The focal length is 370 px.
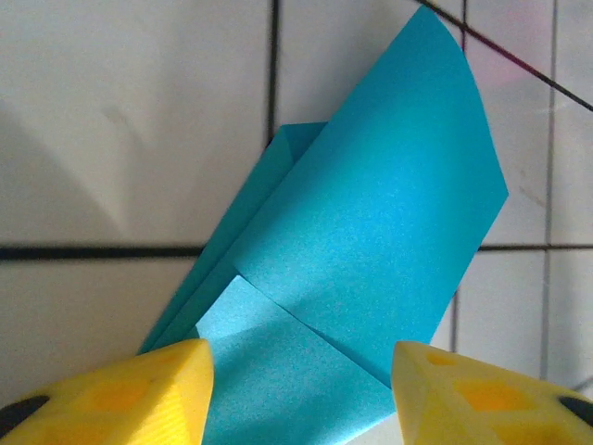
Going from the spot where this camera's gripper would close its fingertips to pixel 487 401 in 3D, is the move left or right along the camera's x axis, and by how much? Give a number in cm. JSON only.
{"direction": "right", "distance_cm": 3.6}

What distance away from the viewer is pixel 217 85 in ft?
0.316

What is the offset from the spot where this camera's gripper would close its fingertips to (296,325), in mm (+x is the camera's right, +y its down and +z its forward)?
(-1, -5, 13)

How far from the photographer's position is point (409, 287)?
0.440 ft

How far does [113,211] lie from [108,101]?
0.025 m

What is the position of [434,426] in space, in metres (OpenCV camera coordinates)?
(0.026, 0.037, 0.067)

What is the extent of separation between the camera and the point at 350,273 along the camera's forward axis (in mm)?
117

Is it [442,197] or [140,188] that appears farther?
[442,197]

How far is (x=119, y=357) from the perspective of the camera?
0.084 metres

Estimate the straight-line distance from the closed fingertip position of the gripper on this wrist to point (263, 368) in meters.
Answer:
0.015

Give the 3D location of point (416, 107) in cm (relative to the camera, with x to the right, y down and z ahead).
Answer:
(4.0, -3.9, 12.2)

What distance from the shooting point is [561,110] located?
9.11 inches

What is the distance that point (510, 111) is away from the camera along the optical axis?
0.191 meters

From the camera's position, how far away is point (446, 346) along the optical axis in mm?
160

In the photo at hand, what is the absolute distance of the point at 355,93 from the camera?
111mm

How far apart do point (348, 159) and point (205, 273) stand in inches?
2.11

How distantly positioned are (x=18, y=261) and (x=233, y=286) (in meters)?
0.046

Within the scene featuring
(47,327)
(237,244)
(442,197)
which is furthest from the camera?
(442,197)

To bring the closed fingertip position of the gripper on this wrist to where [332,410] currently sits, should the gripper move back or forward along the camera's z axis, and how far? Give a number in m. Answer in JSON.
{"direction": "forward", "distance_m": 0.023}

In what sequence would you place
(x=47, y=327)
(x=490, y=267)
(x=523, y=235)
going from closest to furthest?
(x=47, y=327) < (x=490, y=267) < (x=523, y=235)

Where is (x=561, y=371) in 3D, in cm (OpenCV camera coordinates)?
(17.6, 9.7, 23.9)

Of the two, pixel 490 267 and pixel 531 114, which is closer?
pixel 490 267

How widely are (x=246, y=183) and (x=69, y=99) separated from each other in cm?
4.5

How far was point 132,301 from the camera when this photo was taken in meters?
0.085

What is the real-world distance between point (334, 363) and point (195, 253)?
5.7 centimetres

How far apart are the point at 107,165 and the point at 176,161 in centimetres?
1.6
